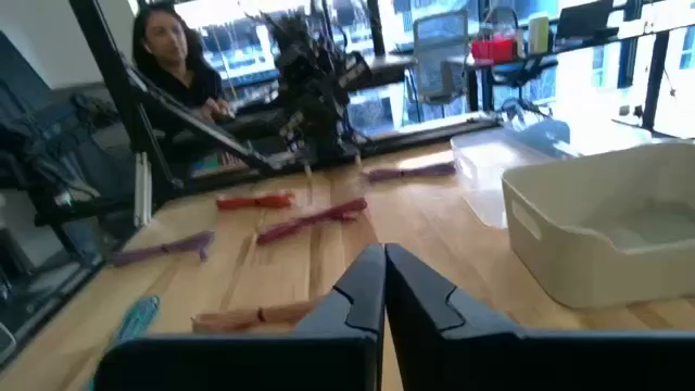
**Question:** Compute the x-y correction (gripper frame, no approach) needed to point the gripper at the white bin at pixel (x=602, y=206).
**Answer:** Right 26.4 cm; down 9.1 cm.

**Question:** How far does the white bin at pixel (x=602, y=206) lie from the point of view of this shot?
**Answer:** Roughly 38.5 cm.

